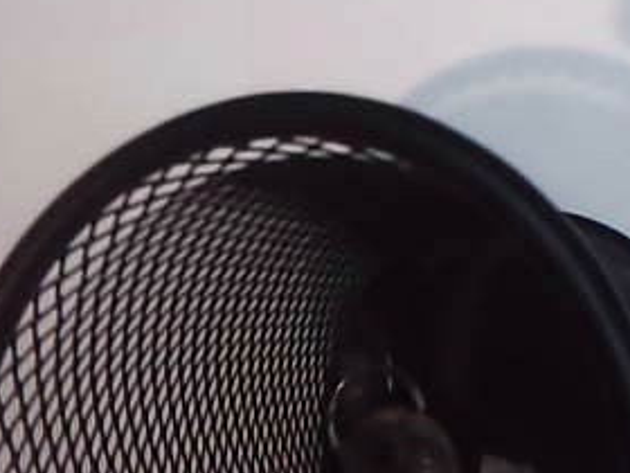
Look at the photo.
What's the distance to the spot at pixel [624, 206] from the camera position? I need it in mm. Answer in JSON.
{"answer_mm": 197}
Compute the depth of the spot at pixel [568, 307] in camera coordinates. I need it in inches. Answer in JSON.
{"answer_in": 4.1}
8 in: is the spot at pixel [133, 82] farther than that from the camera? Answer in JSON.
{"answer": true}
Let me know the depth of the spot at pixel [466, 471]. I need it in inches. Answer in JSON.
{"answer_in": 7.7}
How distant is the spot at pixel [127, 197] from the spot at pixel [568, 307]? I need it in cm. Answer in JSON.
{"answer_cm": 6.1}
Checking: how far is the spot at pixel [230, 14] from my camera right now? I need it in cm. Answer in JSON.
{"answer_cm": 24.7}
